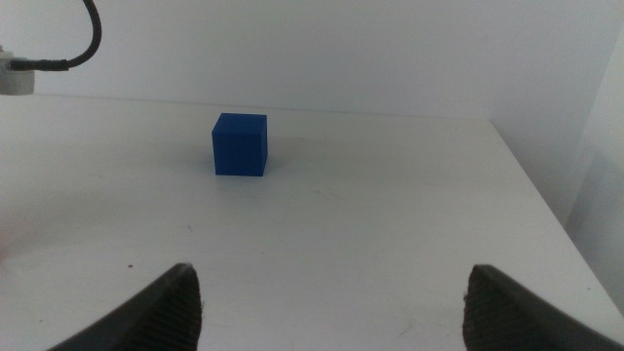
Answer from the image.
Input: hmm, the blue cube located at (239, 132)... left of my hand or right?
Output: Left, as far as I can tell.
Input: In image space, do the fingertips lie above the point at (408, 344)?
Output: Yes.
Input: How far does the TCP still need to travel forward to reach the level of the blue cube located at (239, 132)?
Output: 33.3 cm forward.
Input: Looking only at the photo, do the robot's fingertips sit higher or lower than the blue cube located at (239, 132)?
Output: In the photo, the robot's fingertips appear lower than the blue cube located at (239, 132).
